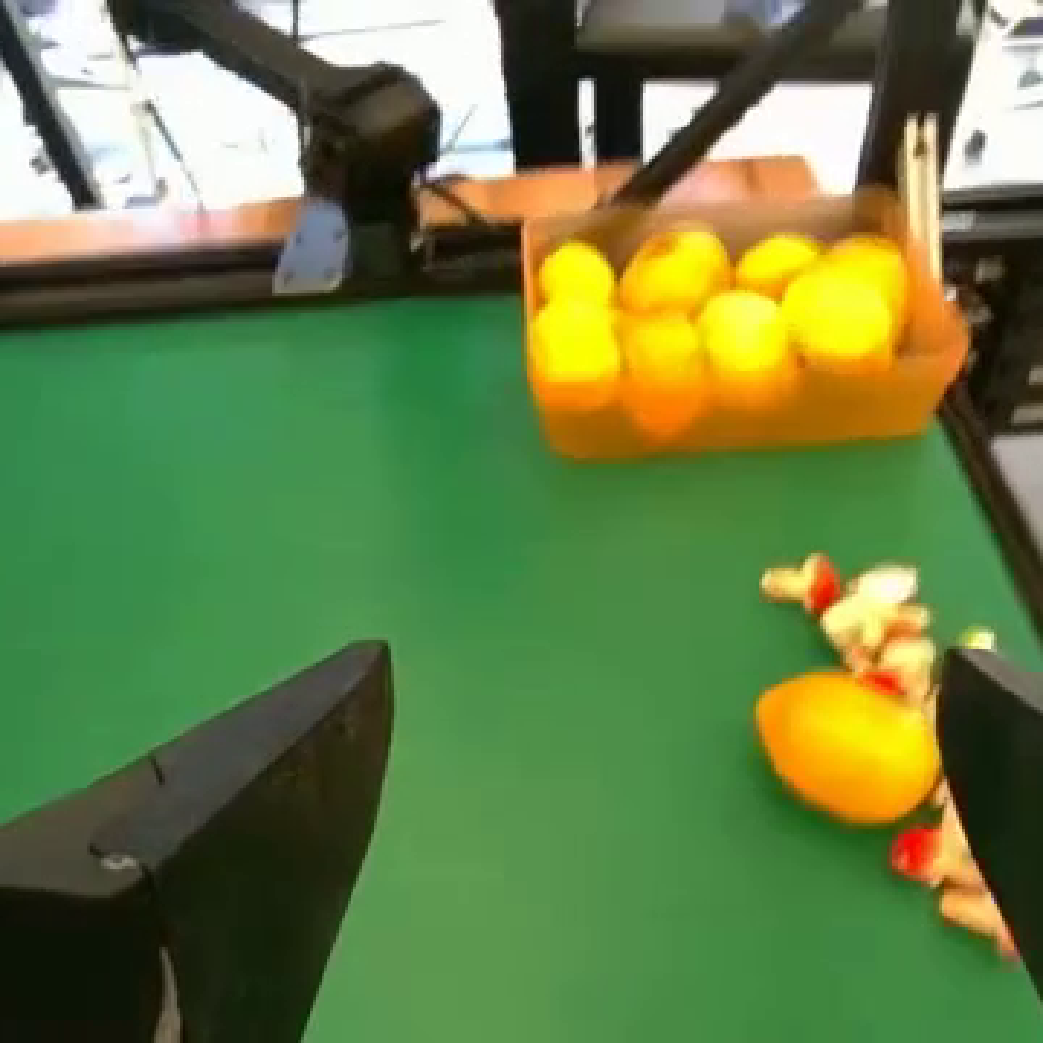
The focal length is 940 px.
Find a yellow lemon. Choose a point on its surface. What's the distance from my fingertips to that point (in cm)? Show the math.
Where the fingertips would meet: at (645, 696), depth ≈ 11.0 cm
Yellow lemon: at (740, 320), depth ≈ 54.1 cm
Forward = object depth - fingertip depth = 54.1 - 11.0 = 43.1 cm
Right of the fingertips ≈ 9.5 cm
Down from the fingertips ≈ -14.2 cm
Distance = √(forward² + right² + down²) = √(43.1² + 9.5² + (-14.2)²) = 46.4 cm
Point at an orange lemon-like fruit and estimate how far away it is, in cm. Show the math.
Position in the image: (572, 357)
Opposite edges: (575, 302), (575, 409)
Size in pixels = 409 - 302 = 107 px
Actual size ≈ 6.0 cm
Depth = focal length × actual size / size in pixels = 940 × 6.0 / 107 = 52.7 cm
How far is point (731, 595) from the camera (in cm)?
50.0
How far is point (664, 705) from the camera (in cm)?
45.9
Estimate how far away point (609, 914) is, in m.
0.40
